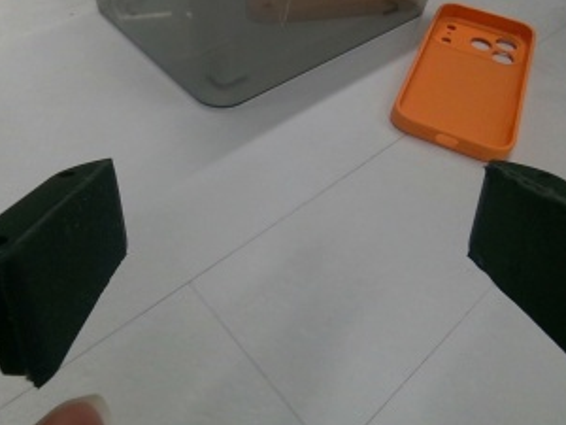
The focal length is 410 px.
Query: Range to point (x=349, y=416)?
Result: 15.8 centimetres.
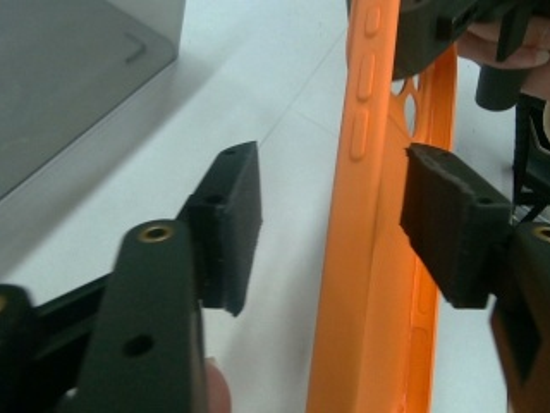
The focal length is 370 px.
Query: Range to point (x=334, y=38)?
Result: 33.7 centimetres.
